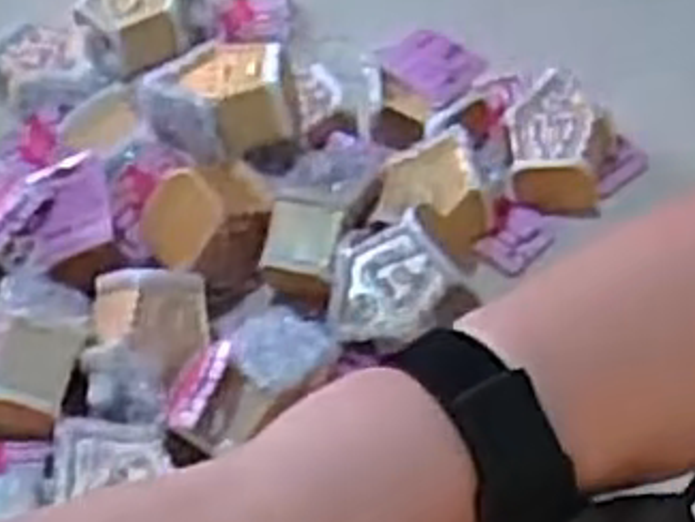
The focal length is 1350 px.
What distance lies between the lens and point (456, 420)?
1.145 ft

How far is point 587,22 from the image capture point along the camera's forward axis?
999mm

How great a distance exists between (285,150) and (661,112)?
0.297 m

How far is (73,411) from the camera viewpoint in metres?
0.736

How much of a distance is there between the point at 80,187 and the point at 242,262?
0.103 metres

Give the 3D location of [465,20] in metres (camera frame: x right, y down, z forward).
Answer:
(0.086, -0.178, 0.993)

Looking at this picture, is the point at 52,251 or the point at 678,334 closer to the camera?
the point at 678,334

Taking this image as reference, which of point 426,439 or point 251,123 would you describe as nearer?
point 426,439

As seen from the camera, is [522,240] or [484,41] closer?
[522,240]

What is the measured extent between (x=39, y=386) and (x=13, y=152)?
0.688 ft

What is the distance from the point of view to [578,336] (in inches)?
15.20

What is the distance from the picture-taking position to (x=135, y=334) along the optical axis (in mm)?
730

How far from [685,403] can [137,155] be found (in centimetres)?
49.8

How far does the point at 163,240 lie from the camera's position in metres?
0.797

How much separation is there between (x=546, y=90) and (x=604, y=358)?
465mm

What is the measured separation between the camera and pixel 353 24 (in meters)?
0.978

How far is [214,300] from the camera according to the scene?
81.8 cm

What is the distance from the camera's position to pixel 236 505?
0.333 meters

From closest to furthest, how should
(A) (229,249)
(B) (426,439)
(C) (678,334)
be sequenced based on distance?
1. (B) (426,439)
2. (C) (678,334)
3. (A) (229,249)

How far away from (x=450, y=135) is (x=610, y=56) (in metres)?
0.209

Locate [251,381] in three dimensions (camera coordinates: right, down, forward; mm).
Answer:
(-47, 60, 705)

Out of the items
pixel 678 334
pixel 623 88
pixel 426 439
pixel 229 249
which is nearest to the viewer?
pixel 426 439

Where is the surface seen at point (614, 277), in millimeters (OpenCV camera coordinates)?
(78, 5, 391)
